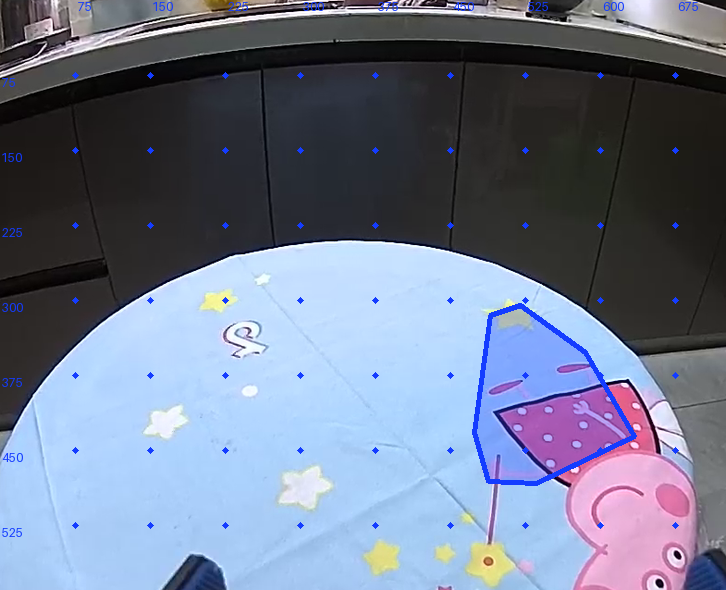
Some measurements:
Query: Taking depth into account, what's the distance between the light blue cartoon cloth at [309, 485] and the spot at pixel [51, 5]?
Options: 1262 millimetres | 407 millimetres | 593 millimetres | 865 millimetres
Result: 1262 millimetres
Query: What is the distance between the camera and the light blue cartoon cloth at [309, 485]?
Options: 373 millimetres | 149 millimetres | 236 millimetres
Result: 373 millimetres
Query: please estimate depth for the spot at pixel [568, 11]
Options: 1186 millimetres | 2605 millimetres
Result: 1186 millimetres
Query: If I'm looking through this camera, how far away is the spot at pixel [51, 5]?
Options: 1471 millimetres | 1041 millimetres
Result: 1041 millimetres
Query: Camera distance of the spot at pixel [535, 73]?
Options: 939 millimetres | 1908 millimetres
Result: 939 millimetres
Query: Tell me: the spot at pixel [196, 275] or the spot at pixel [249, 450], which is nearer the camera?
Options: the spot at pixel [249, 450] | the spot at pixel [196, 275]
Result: the spot at pixel [249, 450]
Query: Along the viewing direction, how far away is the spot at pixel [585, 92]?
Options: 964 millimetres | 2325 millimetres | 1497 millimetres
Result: 964 millimetres
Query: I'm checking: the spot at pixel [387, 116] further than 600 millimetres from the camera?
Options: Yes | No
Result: Yes
